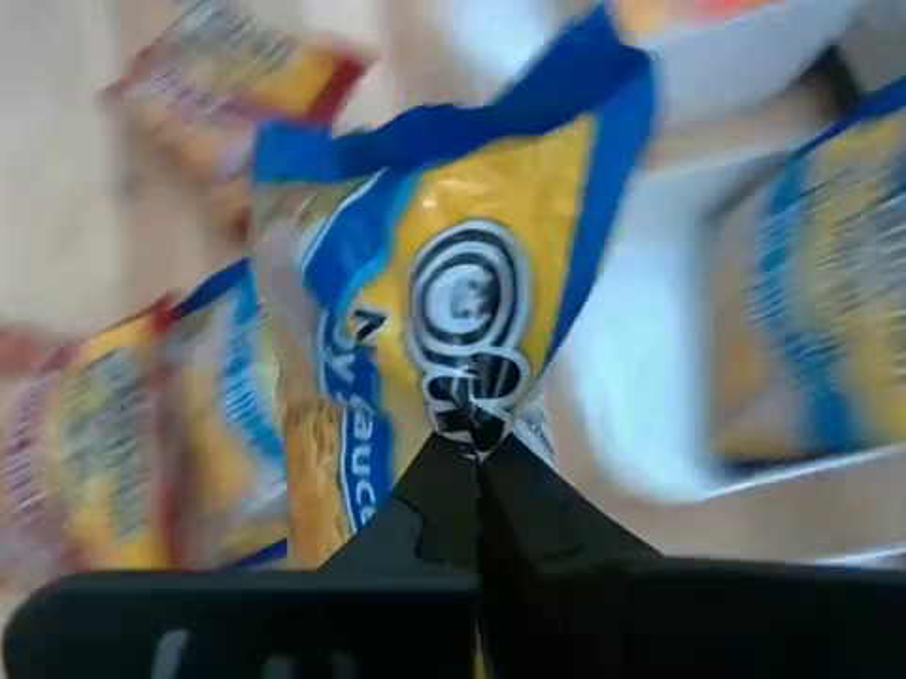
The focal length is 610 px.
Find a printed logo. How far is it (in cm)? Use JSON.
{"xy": [470, 285], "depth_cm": 10.1}
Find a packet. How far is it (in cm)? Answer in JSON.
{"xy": [855, 246], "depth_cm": 21.1}
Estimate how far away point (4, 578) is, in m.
0.281
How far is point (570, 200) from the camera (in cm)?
10.2
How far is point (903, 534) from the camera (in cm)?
26.0
